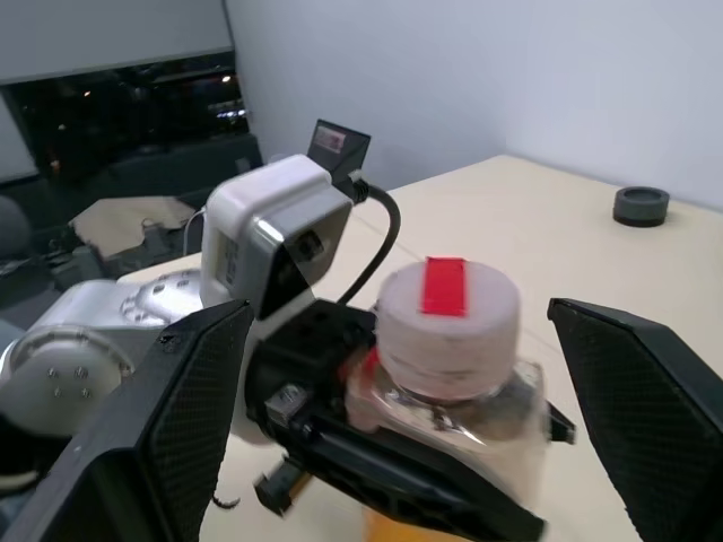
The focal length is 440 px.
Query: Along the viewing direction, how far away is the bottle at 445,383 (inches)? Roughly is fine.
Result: 4 in
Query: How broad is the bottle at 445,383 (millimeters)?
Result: 50 mm
